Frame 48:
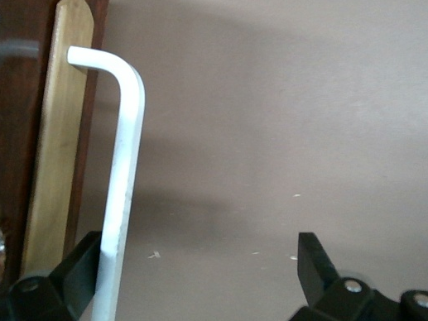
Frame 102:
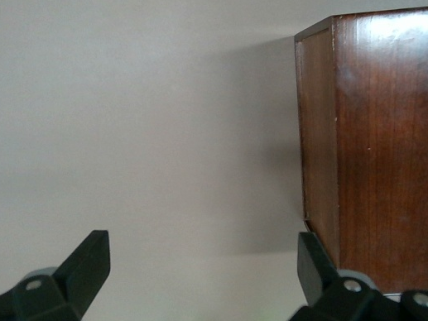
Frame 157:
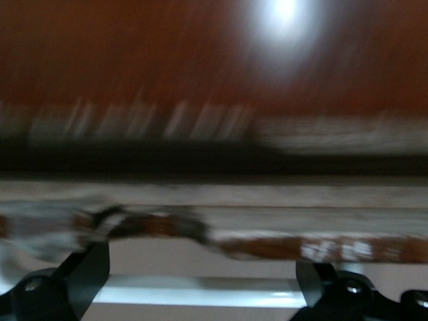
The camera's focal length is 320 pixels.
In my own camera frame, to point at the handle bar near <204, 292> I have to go down.
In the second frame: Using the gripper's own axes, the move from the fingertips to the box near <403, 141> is 22cm to the right, 3cm up and 21cm forward.
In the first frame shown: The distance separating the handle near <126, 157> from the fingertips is 7cm.
